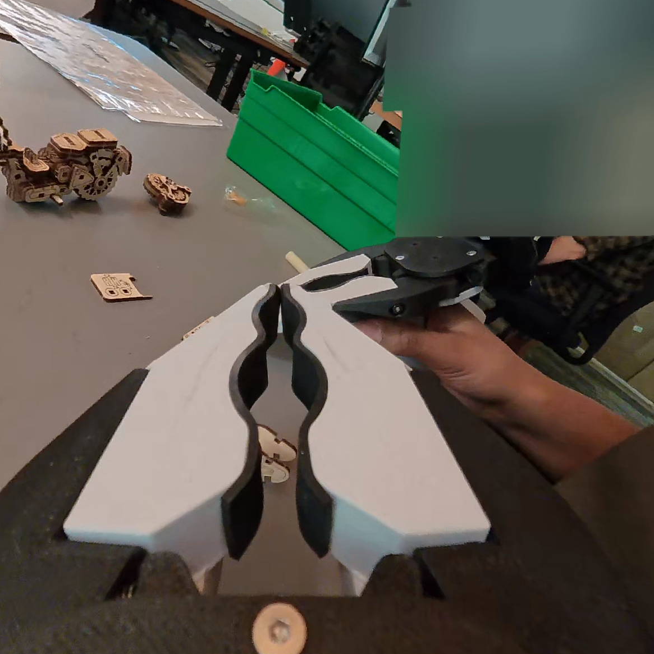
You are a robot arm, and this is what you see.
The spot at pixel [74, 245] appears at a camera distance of 0.27 metres.
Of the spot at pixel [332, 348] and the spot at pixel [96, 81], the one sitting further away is the spot at pixel [96, 81].
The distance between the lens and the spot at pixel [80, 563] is 0.06 metres.
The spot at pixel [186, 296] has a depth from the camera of 0.30 metres.
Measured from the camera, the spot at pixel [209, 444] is 0.08 metres away.
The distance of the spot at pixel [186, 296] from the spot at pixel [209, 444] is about 0.24 metres.
